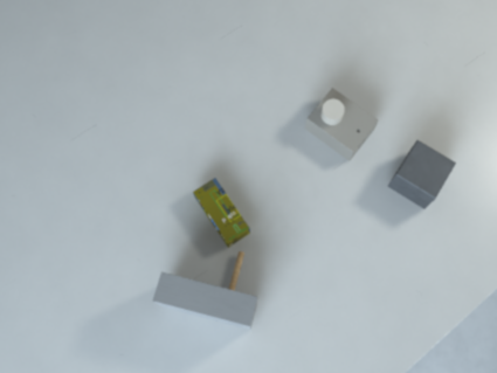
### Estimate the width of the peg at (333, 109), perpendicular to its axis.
3.0 cm

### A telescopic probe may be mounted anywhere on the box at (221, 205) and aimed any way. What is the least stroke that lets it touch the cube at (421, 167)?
20.1 cm

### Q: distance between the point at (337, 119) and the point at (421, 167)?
12.8 cm

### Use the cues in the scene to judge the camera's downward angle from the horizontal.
74°

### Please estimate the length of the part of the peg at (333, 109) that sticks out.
2.1 cm

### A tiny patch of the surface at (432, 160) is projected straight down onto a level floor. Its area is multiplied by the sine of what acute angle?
90°

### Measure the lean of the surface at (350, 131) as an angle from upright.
89°

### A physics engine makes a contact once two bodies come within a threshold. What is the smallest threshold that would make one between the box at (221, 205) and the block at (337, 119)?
14.9 cm

